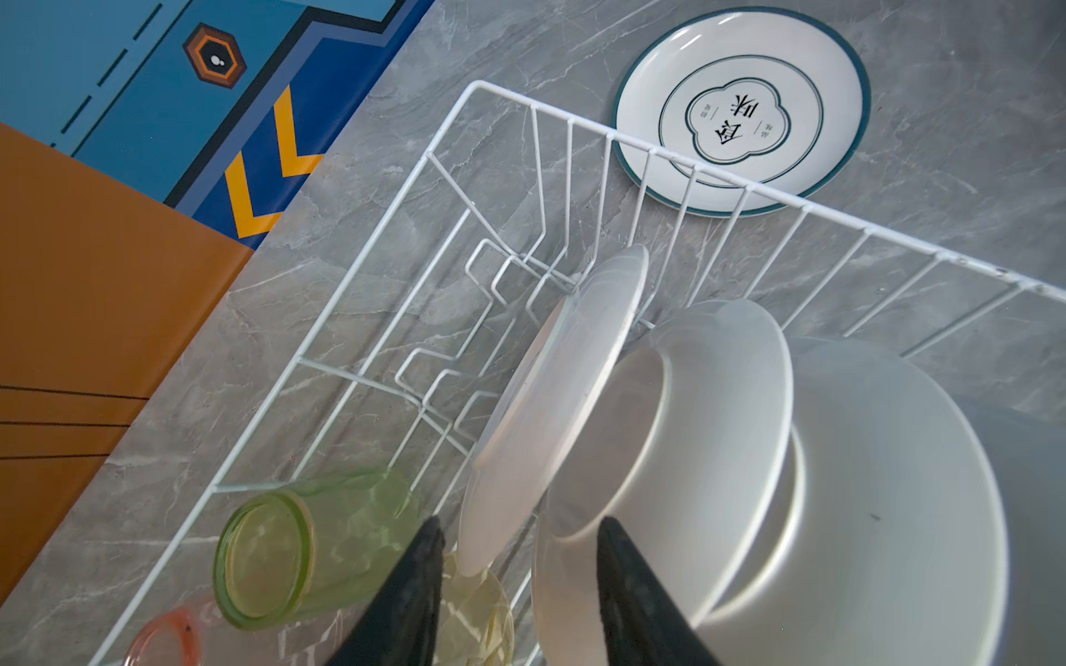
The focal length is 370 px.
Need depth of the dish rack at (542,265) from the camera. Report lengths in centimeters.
roughly 32.1 cm

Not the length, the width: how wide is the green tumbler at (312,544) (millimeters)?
roughly 74 mm

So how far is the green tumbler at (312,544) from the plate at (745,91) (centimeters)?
roughly 42.1 cm

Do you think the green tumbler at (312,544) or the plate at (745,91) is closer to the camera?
the green tumbler

